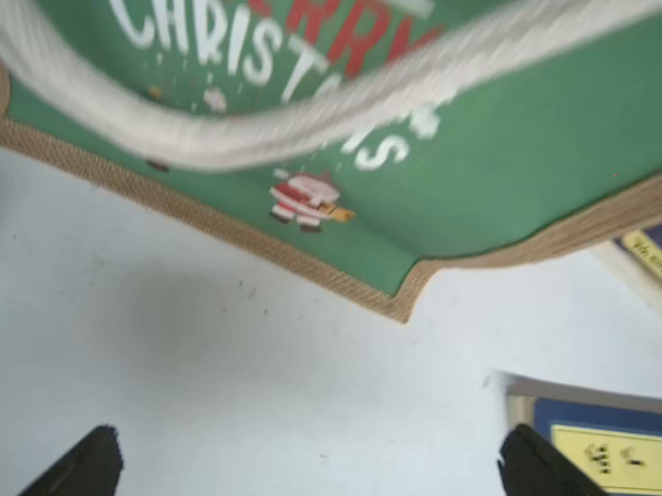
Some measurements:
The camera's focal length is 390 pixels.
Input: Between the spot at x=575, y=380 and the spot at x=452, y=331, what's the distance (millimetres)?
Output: approx. 95 mm
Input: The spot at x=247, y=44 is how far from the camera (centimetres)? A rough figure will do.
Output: approx. 12 cm
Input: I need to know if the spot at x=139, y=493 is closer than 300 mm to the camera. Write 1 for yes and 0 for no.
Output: 1
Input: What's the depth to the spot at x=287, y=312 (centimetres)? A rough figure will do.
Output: approx. 21 cm
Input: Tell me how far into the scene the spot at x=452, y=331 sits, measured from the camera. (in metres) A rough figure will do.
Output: approx. 0.25 m
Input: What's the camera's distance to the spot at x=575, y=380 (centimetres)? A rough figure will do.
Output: approx. 27 cm
